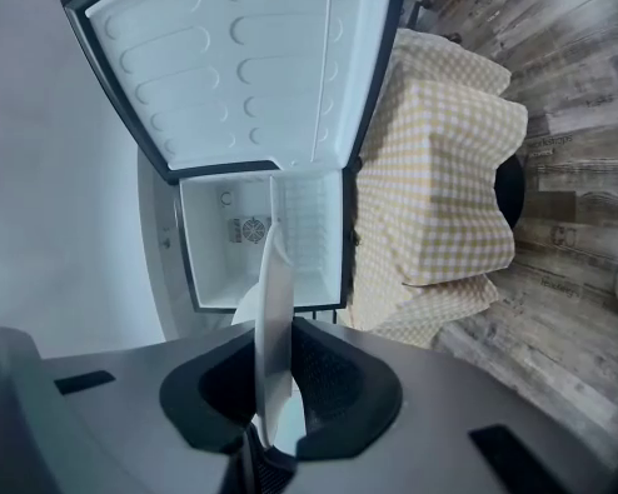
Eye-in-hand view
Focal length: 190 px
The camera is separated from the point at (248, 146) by 324 mm.
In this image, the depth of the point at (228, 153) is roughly 327 mm.
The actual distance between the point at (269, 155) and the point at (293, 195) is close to 303 mm.
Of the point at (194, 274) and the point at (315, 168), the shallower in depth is the point at (315, 168).
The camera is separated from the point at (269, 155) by 338 mm.
